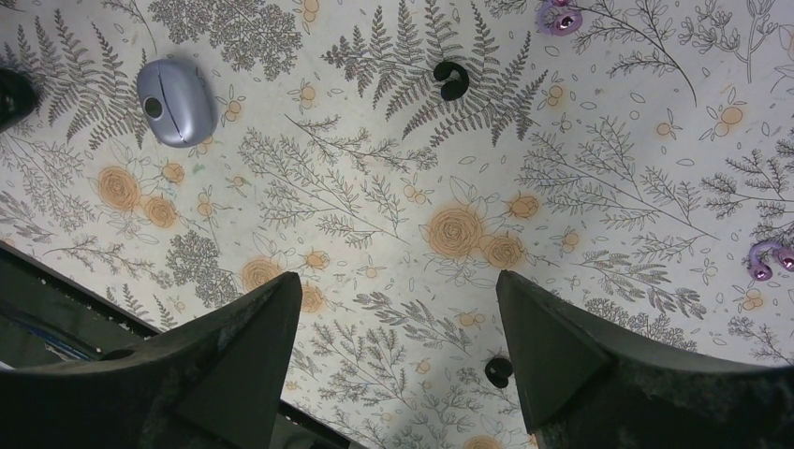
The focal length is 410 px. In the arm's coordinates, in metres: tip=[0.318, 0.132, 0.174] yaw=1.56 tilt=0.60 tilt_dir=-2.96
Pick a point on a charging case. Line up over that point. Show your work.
Charging case: pixel (176, 102)
Where the gripper would land: (429, 190)
Error right in the picture ≈ -0.181 m
Error up in the picture ≈ 0.066 m
Picture right, in the arm's axes = (cos(yaw), sin(yaw)) = (cos(1.56), sin(1.56)) = (0.011, 1.000)
Picture up, in the arm's axes = (-sin(yaw), cos(yaw)) = (-1.000, 0.011)
Move = error right * picture right + error up * picture up = -0.181 * (0.011, 1.000) + 0.066 * (-1.000, 0.011) = (-0.068, -0.180) m
Target = tip + move = (0.318, 0.132) + (-0.068, -0.180) = (0.250, -0.048) m
Length of the move = sqrt((-0.068)^2 + (-0.180)^2) = 0.192 m
Already lined up (within 0.02 m)? 0.192 >= 0.02, so no
